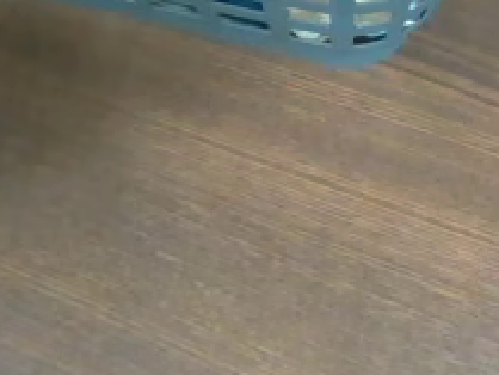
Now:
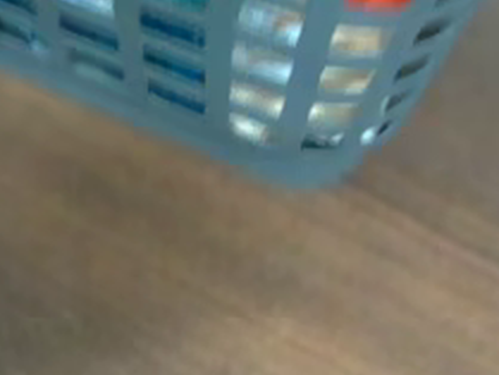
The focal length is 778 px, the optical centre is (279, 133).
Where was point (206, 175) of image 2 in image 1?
[282, 70]
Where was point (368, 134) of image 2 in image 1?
[410, 22]
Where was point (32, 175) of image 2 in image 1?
[142, 97]
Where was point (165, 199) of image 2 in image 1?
[252, 97]
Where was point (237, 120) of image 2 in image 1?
[296, 31]
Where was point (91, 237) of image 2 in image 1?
[200, 140]
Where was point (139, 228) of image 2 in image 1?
[236, 126]
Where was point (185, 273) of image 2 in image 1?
[278, 157]
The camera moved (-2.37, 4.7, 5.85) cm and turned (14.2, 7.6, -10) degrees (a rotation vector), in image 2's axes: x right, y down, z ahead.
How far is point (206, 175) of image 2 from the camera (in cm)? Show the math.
Same point in image 1: (282, 70)
Lens distortion: small
Corrected for the turn = (282, 70) rotated by (-14.2, -7.6, 10) degrees = (172, 256)
Shift in y = 256 - 175 = 81 px
Pixels from centre = 256 - 133 = 123 px
Depth = (focal length × move down - pixels from centre × move ahead) / shift = (778 × 4.7 - 123 × 5.85) / 81 = (3656.6 - 719.55) / 81 = 2937.05 / 81 = 36.3 cm
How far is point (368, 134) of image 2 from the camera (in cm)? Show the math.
Same point in image 1: (410, 22)
Lens distortion: small
Corrected for the turn = (410, 22) rotated by (-14.2, -7.6, 10) degrees = (306, 231)
Shift in y = 231 - 134 = 97 px
Pixels from centre = 231 - 133 = 98 px
Depth = (focal length × move down - pixels from centre × move ahead) / shift = (778 × 4.7 - 98 × 5.85) / 97 = (3656.6 - 573.3) / 97 = 3083.3 / 97 = 31.8 cm
